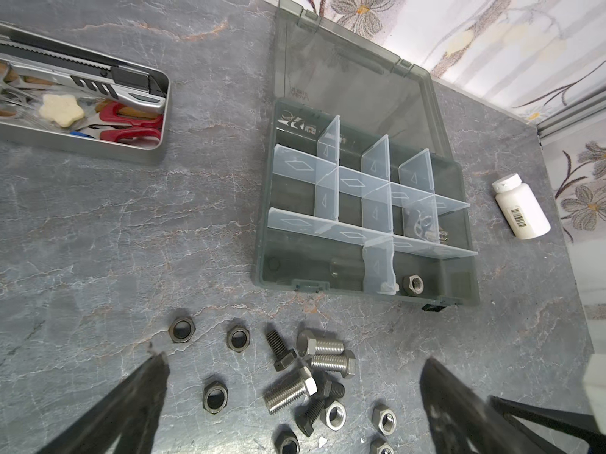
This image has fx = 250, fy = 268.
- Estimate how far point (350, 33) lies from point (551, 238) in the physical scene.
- Around 21.8 inches.
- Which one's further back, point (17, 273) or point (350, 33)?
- Point (350, 33) is more distant.
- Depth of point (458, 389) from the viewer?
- 3.0 inches, roughly.
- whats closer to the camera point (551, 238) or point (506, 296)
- The closer one is point (506, 296).
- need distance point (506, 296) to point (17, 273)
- Estimated: 24.6 inches.
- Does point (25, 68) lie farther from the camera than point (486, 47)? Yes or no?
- No
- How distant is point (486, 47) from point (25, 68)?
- Just about 27.3 inches.
